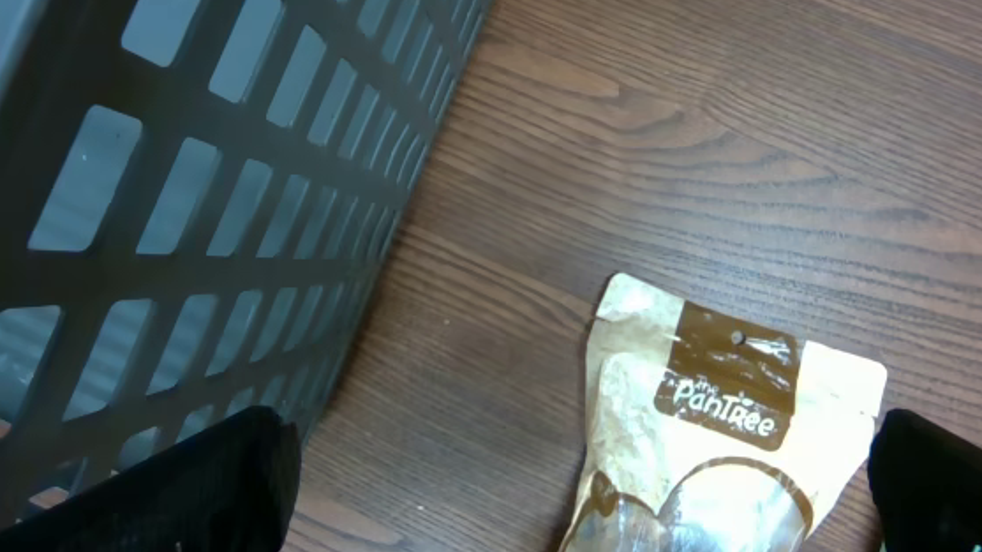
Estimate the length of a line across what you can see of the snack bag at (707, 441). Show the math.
Actual size ≈ 14.4 cm
Edges: (586, 413), (850, 474)
Size in the image = √((850 − 586)² + (474 − 413)²) = 271 px
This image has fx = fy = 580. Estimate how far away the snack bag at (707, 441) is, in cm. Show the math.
Distance = focal length × actual size ÷ size in the image = 580 × 14.4 ÷ 271 = 30.8 cm
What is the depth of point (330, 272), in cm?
23.5
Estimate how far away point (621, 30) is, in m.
0.336
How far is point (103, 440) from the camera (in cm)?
13.2
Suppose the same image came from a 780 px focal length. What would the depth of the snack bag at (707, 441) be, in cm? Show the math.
Distance = focal length × actual size ÷ size in the image = 780 × 14.4 ÷ 271 = 41.4 cm
